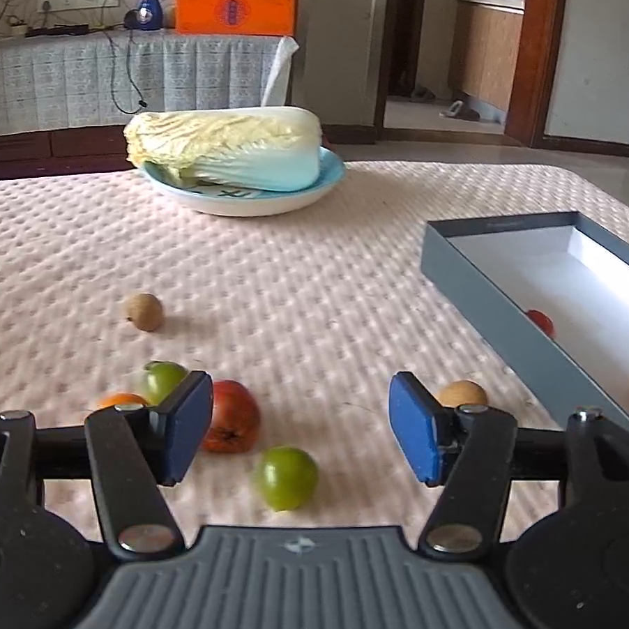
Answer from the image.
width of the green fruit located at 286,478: 2.8 cm
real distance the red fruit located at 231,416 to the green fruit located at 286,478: 4.0 cm
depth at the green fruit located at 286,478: 20.8 cm
